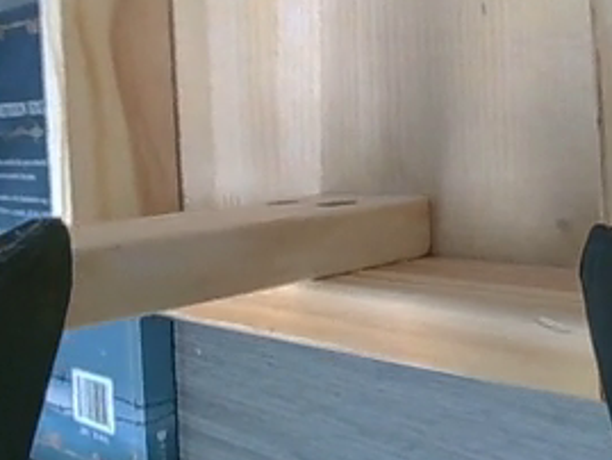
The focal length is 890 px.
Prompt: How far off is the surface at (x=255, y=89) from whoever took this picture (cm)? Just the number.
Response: 30.6

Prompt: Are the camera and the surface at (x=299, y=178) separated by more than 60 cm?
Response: No.

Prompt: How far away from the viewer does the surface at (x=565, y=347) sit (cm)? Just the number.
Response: 17.0

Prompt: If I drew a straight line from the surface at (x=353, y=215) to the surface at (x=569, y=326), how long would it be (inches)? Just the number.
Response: 3.0

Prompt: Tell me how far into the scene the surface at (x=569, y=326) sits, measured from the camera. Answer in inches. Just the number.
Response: 6.7

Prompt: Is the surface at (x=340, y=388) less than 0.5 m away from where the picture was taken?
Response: Yes.

